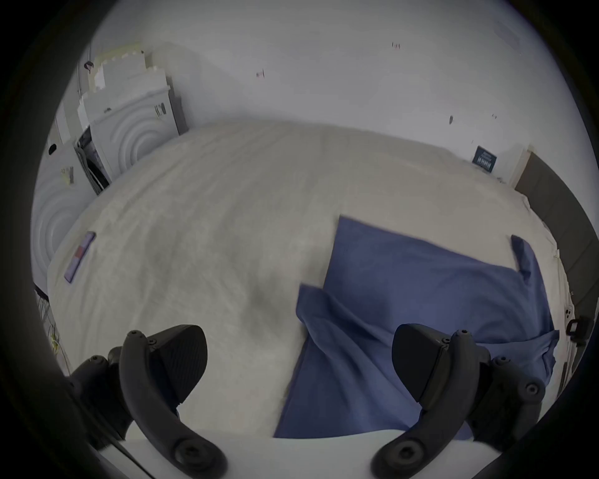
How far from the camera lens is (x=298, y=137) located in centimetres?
51.8

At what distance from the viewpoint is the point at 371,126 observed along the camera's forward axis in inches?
27.65

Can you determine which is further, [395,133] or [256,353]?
[395,133]

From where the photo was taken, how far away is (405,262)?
0.703 ft

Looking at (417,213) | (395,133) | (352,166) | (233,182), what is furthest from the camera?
(395,133)

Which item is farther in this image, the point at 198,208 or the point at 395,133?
the point at 395,133

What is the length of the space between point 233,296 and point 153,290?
0.129m

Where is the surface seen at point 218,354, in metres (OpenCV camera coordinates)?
(-0.087, 0.122, 0.150)

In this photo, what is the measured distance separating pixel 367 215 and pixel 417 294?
14.5cm

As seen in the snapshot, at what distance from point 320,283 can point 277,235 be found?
0.091 m

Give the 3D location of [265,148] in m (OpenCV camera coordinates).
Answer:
(-0.099, -0.261, 0.455)

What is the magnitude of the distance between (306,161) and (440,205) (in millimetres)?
328

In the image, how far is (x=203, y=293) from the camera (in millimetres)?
192

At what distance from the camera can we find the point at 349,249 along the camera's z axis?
228 millimetres

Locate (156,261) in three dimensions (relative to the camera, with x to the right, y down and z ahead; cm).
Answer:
(-22.6, 3.4, 21.7)

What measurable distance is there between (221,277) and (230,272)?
1.4 centimetres

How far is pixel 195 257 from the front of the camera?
0.737 ft

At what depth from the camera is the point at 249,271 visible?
213 mm

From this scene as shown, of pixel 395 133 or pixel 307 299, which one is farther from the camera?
pixel 395 133

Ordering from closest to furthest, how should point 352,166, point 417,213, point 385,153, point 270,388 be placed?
point 270,388 < point 417,213 < point 352,166 < point 385,153

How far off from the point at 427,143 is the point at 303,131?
0.643 meters

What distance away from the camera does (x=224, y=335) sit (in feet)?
0.537

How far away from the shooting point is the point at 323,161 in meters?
0.395
